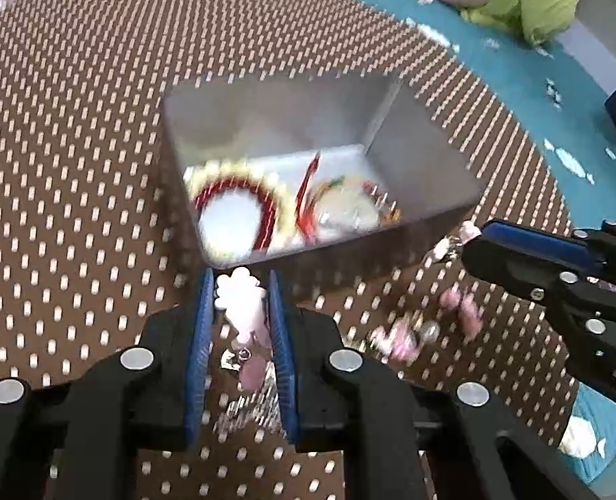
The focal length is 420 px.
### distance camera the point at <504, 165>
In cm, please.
33.0 centimetres

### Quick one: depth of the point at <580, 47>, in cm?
128.2 centimetres

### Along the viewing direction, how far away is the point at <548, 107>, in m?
1.008 metres

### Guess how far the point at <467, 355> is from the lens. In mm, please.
232 millimetres

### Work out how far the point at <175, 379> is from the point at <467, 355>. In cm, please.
19.8 centimetres

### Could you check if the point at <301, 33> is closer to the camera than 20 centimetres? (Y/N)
N

